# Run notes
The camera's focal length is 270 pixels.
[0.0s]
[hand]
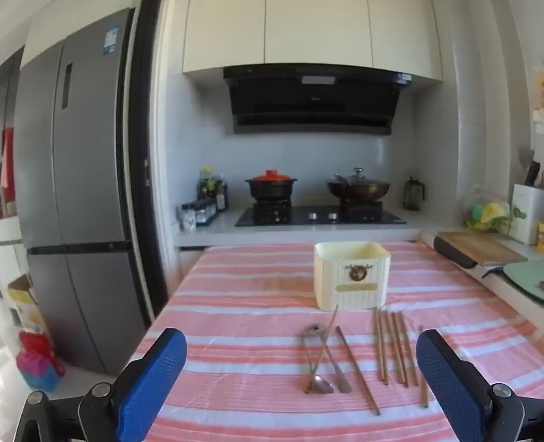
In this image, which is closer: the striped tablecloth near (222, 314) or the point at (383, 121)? The striped tablecloth near (222, 314).
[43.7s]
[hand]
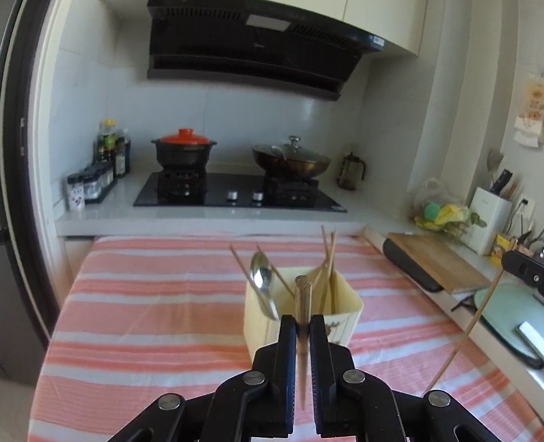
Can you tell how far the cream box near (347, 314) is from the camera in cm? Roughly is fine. 37 cm.
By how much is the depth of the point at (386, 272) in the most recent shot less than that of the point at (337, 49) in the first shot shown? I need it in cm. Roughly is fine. 34 cm.
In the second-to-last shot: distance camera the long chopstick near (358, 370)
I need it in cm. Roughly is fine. 39 cm.
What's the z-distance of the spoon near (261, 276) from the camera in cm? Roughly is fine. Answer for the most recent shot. 43 cm.
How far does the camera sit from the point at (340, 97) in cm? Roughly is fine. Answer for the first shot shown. 131 cm.
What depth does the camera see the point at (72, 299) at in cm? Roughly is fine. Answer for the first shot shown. 112 cm.
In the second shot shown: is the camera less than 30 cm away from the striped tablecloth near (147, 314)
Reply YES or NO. NO.
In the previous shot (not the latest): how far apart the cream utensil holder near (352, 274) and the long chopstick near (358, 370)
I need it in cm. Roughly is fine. 22 cm.
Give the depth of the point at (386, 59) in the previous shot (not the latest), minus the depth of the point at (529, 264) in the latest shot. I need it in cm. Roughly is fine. 92 cm.
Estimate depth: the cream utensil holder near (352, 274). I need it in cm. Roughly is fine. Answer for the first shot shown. 56 cm.
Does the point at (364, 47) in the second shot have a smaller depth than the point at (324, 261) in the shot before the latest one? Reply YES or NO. NO.
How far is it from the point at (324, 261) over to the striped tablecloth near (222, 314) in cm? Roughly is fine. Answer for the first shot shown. 26 cm.
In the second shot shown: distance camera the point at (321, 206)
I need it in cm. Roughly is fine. 102 cm.
